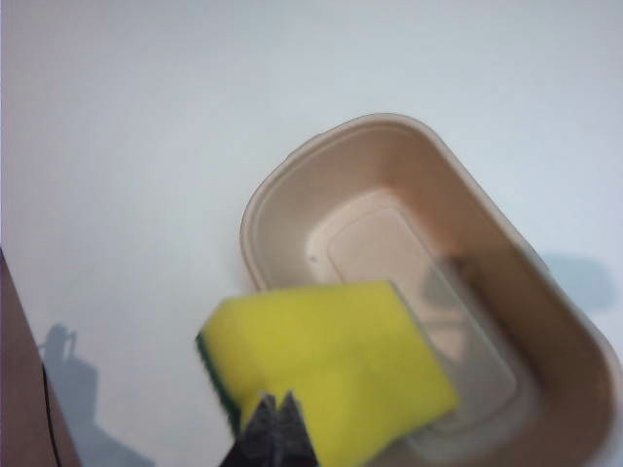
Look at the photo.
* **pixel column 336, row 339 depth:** 0.18 metres
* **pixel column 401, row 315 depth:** 0.22 metres
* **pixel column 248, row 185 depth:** 0.30 metres
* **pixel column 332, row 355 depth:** 0.17 metres
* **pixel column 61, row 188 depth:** 0.38 metres
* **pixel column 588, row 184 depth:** 0.22 metres
